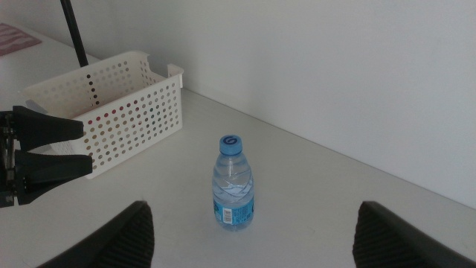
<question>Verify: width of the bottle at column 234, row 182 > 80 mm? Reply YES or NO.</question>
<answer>NO</answer>
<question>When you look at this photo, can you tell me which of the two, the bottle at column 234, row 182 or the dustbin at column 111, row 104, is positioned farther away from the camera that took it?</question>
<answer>the dustbin</answer>
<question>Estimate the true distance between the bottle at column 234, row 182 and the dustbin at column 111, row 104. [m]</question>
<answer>0.272 m</answer>
